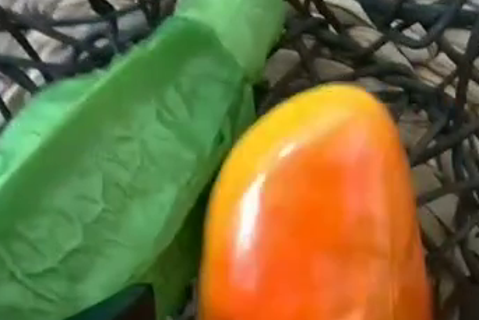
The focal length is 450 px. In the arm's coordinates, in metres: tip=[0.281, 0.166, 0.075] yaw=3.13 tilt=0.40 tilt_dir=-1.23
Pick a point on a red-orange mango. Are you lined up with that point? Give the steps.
Red-orange mango: pixel (323, 277)
Where the gripper would land: (311, 303)
Offset right in the image ≈ 0.003 m
Offset up in the image ≈ 0.008 m
Image right, in the arm's axes = (cos(yaw), sin(yaw)) = (cos(3.13), sin(3.13)) = (-1.000, 0.012)
Image up, in the arm's axes = (-sin(yaw), cos(yaw)) = (-0.012, -1.000)
Move = offset right × image right + offset up × image up = 0.003 × (-1.000, 0.012) + 0.008 × (-0.012, -1.000) = (-0.003, -0.008) m
New position = tip + move = (0.281, 0.166) + (-0.003, -0.008) = (0.278, 0.158) m
Distance to move = √((-0.003)² + (-0.008)²) = 0.009 m
Lined up (within 0.02 m)? 0.009 < 0.02, so yes
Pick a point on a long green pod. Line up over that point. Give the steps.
Long green pod: pixel (70, 208)
Where the gripper would land: (311, 303)
Offset right in the image ≈ -0.054 m
Offset up in the image ≈ 0.023 m
Image right, in the arm's axes = (cos(yaw), sin(yaw)) = (cos(3.13), sin(3.13)) = (-1.000, 0.012)
Image up, in the arm's axes = (-sin(yaw), cos(yaw)) = (-0.012, -1.000)
Move = offset right × image right + offset up × image up = -0.054 × (-1.000, 0.012) + 0.023 × (-0.012, -1.000) = (0.054, -0.024) m
New position = tip + move = (0.281, 0.166) + (0.054, -0.024) = (0.335, 0.142) m
Distance to move = √(0.054² + (-0.024)²) = 0.059 m
Lined up already (within 0.02 m)? 0.059 ≥ 0.02, so no
